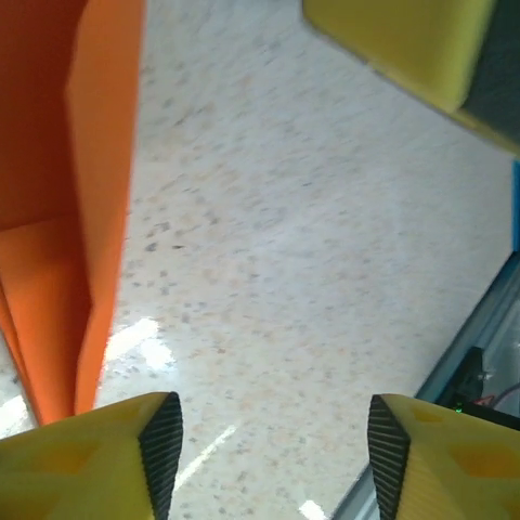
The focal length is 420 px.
To line the gripper up with the orange paper sheet at (x=31, y=80), it needs to move 7.2 cm to the left.
From the viewpoint of this photo, the orange paper sheet at (x=31, y=80) is 12.2 cm away.
For the arm to point straight at the orange paper sheet at (x=31, y=80), its up/down shift in the gripper's own frame is 6.4 cm up.
